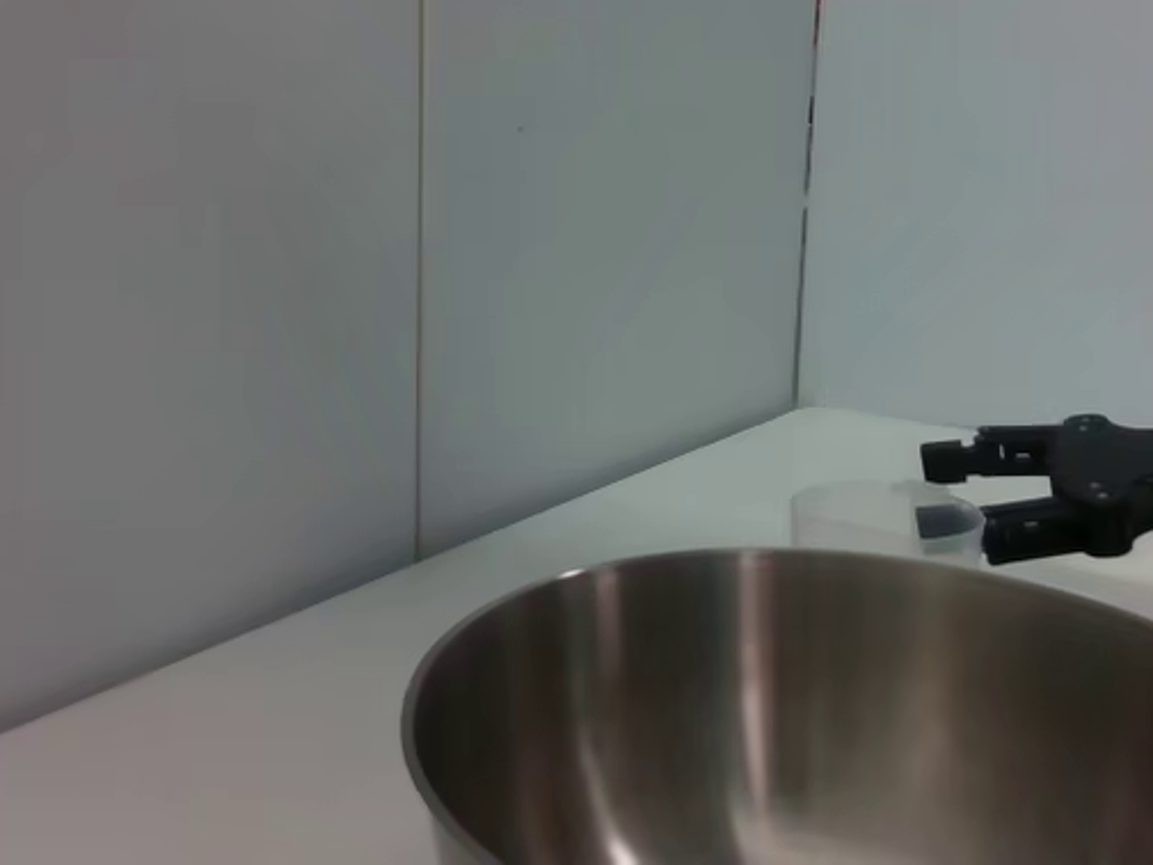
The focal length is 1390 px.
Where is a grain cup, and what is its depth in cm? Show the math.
Position in the image: (854, 513)
Endpoints: (789, 507), (983, 528)
Size in pixels = sqrt((983 - 789)^2 + (528 - 507)^2) = 195 px
Actual size ≈ 7.2 cm
Depth = focal length * actual size / size in pixels = 1390 * 7.2 / 195 = 51.3 cm
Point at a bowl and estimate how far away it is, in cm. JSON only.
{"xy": [854, 705], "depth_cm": 43.7}
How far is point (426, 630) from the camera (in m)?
0.602
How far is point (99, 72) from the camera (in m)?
0.515
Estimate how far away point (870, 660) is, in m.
0.439
